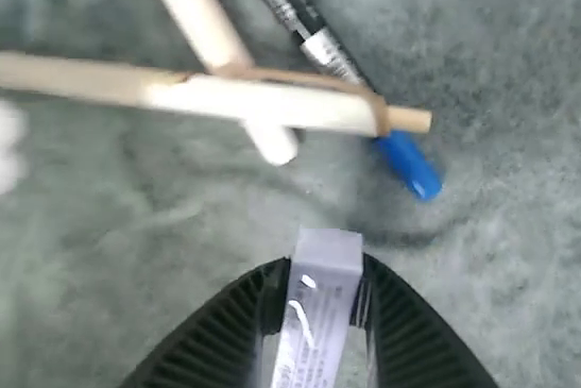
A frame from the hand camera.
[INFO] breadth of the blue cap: 0.4 inches
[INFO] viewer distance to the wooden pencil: 5.5 inches
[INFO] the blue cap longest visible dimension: 1.0 inches
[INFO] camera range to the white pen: 5.3 inches
